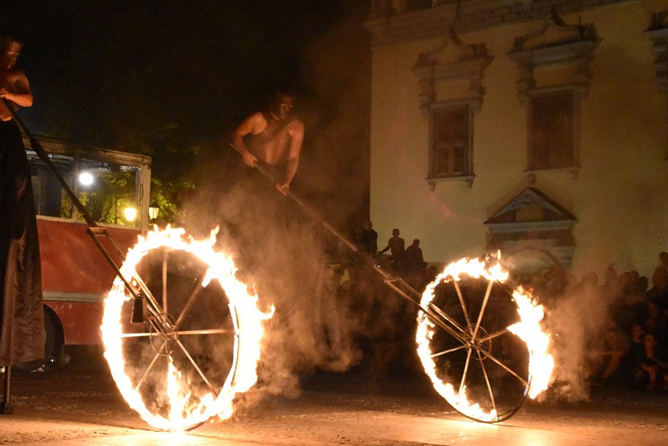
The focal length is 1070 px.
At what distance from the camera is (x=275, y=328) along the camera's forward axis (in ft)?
30.9

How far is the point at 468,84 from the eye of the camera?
1011 inches

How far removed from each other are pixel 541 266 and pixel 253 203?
16.6 m

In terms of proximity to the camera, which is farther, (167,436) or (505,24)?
(505,24)

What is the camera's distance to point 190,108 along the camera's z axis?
2778cm

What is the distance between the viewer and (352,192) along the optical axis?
28.6 meters

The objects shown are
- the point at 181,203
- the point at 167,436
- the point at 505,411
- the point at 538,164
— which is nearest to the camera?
the point at 167,436

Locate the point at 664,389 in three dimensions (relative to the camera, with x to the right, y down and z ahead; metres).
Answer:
(3.85, 1.93, 12.52)

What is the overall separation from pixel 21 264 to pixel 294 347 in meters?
3.12

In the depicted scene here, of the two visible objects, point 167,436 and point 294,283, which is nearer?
point 167,436

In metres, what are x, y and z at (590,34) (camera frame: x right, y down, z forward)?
(5.66, -4.15, 23.72)

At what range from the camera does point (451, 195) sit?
2596 cm

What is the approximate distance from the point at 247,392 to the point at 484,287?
7096 mm

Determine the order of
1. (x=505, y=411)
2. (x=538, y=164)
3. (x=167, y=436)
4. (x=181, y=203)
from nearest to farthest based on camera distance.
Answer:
(x=167, y=436)
(x=505, y=411)
(x=181, y=203)
(x=538, y=164)

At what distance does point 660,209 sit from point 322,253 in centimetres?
1499

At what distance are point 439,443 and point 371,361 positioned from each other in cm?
816

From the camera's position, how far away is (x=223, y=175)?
2739 cm

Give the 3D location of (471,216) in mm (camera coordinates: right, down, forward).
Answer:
(3268, -147, 25509)

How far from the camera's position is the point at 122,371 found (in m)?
7.22

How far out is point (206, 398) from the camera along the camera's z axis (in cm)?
755

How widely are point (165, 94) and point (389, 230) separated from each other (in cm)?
673

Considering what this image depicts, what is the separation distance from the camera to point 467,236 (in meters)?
25.6

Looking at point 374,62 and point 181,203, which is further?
point 374,62
